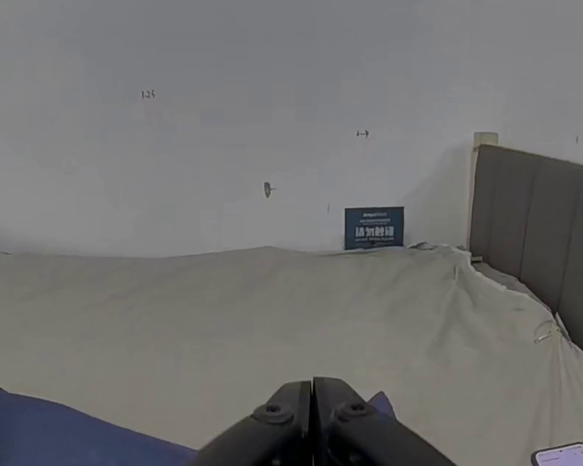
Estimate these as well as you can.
Quick one: how much further out is pixel (x=185, y=100) than pixel (x=399, y=318), in centimeters? Answer: 35.6 centimeters
Quick one: how much further out is pixel (x=58, y=228) than pixel (x=558, y=435), in centimeters? Answer: 79.4 centimeters
Quick one: how much further out is pixel (x=310, y=58) than pixel (x=540, y=253), in centimeters? Answer: 35.6 centimeters
What depth would a depth sensor at the camera report for pixel (x=270, y=139), in centimeters? Answer: 113.5 centimeters
